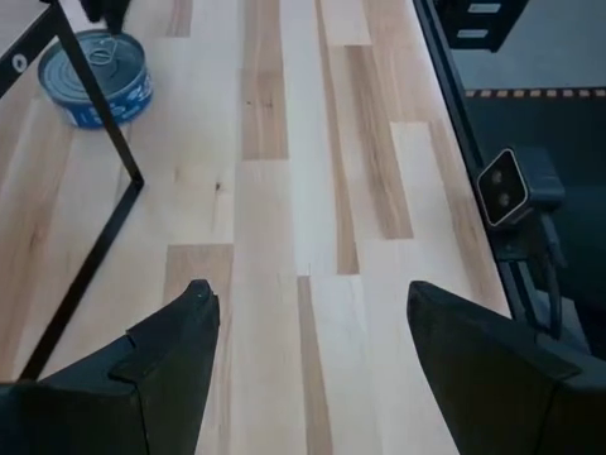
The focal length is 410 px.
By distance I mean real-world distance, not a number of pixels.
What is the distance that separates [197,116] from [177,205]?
8.8cm

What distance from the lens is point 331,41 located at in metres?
0.403

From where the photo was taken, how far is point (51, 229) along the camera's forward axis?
283 millimetres

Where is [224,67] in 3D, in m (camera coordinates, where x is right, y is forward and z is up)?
(-0.074, 0.374, 0.148)

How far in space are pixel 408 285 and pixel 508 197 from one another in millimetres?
88

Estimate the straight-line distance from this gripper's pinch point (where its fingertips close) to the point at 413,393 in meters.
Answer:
0.176

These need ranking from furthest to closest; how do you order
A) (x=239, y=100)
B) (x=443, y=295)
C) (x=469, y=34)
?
1. (x=469, y=34)
2. (x=239, y=100)
3. (x=443, y=295)

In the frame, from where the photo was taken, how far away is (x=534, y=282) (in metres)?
0.287

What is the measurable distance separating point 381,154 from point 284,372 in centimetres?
18.8

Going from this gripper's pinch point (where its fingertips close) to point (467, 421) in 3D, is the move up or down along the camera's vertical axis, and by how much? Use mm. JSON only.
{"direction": "down", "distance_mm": 18}

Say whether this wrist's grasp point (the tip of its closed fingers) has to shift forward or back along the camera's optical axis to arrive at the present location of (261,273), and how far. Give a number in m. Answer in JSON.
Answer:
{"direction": "forward", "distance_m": 0.171}

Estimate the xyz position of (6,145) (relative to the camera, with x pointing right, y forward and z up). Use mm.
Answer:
(-241, 314, 66)

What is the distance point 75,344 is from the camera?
9.72 inches

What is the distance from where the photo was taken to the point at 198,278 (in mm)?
275

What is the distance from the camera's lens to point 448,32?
652 mm

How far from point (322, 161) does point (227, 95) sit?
10.7cm

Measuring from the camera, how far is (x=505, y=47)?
176.5 cm

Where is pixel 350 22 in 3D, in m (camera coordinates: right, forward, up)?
(0.047, 0.419, 0.208)

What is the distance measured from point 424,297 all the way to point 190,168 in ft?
0.845

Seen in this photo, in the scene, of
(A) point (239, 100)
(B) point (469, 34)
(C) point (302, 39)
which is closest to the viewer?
(A) point (239, 100)

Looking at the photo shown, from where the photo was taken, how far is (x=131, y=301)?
0.264 meters

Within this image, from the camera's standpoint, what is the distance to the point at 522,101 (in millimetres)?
1607

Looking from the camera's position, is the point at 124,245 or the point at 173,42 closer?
the point at 124,245

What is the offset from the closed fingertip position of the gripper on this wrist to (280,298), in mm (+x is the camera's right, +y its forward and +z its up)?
(-18, 164, -28)

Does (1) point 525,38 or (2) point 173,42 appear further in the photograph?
(1) point 525,38

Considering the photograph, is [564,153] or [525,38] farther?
[525,38]

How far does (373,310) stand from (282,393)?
80 mm
